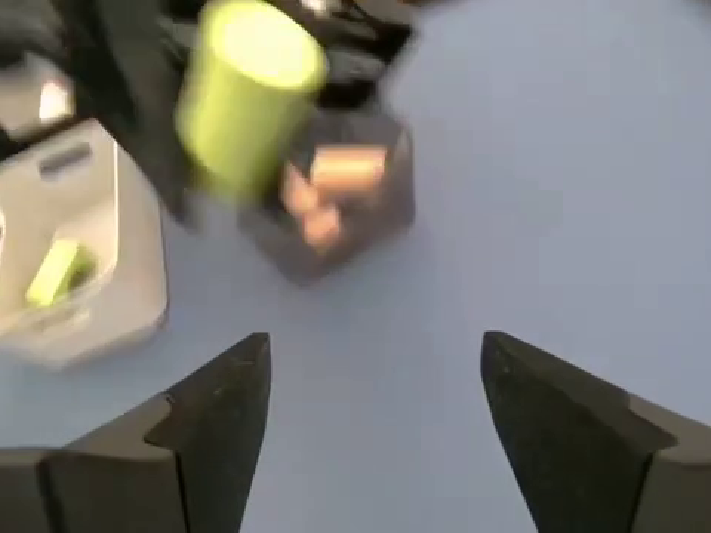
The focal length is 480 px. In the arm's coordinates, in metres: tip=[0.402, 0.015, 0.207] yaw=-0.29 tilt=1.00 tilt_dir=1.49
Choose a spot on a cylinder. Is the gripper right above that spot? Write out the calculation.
Cylinder: pixel (248, 91)
Spot straight below the gripper: (459, 502)
Gap right in the image ≈ -0.025 m
Gap up in the image ≈ 0.066 m
Image right, in the arm's axes = (cos(yaw), sin(yaw)) = (cos(-0.29), sin(-0.29)) = (0.958, -0.286)
Image up, in the arm's axes = (-sin(yaw), cos(yaw)) = (0.286, 0.958)
Move = gap right × image right + gap up × image up = -0.025 × (0.958, -0.286) + 0.066 × (0.286, 0.958) = (-0.005, 0.070) m
Goal = tip + move = (0.402, 0.015) + (-0.005, 0.070) = (0.397, 0.085) m
Length of the move = √((-0.005)² + 0.070²) = 0.070 m
Lined up (within 0.02 m)? 0.070 ≥ 0.02, so no
